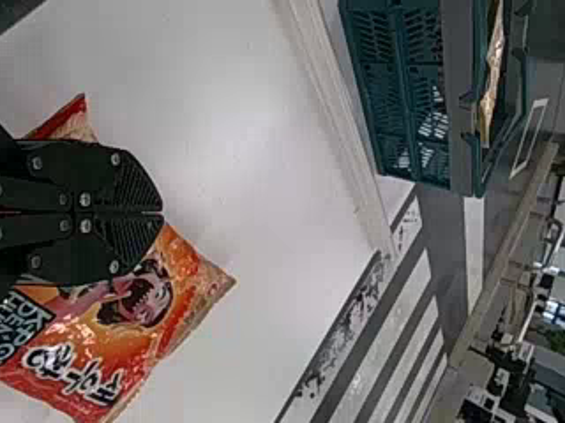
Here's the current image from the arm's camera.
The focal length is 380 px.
Prompt: I'd like the distance from the camera to pixel x=452, y=282.
Response: 4.54m.

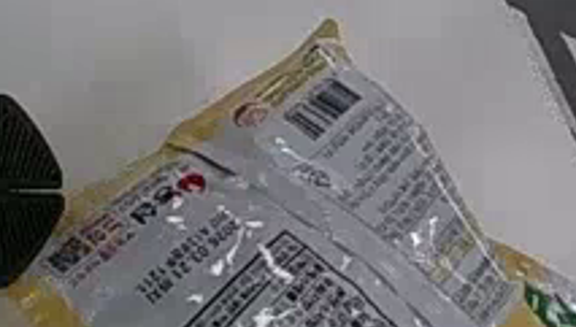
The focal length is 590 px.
Prompt: I'd like the distance from the camera to pixel x=496, y=182.
Response: 0.42m.

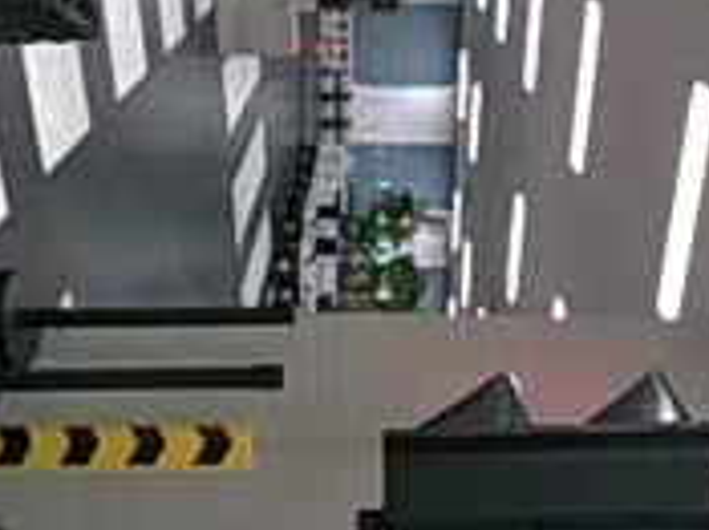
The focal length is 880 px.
Prompt: I'd like the distance from the camera to the black signal box at x=557, y=495.
Response: 1.73m.

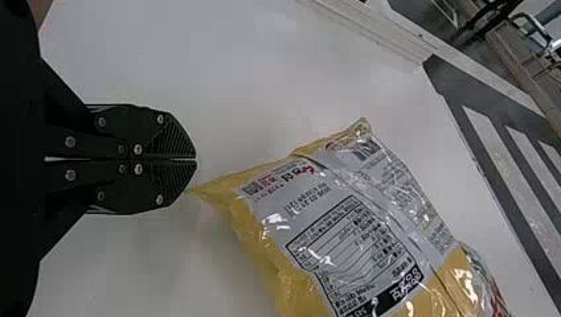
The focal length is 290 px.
Prompt: I'd like the distance from the camera to pixel x=331, y=85.
Response: 0.39m.

